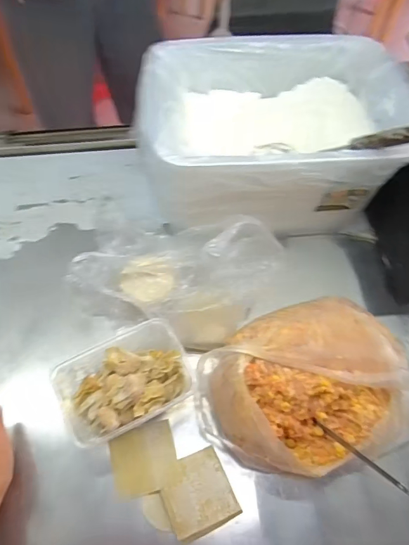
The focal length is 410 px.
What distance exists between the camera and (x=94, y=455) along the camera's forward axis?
0.510 m

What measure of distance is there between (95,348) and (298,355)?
25.6cm

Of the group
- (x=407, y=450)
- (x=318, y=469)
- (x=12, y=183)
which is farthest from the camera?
(x=12, y=183)

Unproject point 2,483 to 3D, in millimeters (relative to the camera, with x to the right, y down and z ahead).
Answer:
(-222, 233, 425)

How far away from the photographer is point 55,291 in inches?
23.58

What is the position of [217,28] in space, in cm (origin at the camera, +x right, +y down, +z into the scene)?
(2.7, -54.7, 93.6)

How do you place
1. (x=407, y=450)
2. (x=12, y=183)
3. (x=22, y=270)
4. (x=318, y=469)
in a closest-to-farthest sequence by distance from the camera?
(x=318, y=469) < (x=407, y=450) < (x=22, y=270) < (x=12, y=183)

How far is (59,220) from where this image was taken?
67.1 cm

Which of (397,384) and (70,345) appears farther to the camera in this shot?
(70,345)

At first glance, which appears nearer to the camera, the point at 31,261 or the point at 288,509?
the point at 288,509

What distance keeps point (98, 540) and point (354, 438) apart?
0.330 metres

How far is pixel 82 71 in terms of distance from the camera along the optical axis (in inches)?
47.58

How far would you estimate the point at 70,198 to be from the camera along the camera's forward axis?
0.693m

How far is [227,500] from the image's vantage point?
486 mm

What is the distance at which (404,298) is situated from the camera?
2.116ft

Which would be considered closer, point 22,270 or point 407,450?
point 407,450

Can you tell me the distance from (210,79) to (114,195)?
0.785ft

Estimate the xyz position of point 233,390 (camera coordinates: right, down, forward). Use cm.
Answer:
(3.4, 14.3, 48.8)

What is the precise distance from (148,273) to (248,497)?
31.7 centimetres

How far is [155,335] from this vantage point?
551 millimetres

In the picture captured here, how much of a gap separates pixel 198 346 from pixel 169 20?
229.0 cm

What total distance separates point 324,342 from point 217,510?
0.240 meters

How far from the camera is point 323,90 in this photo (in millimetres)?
682
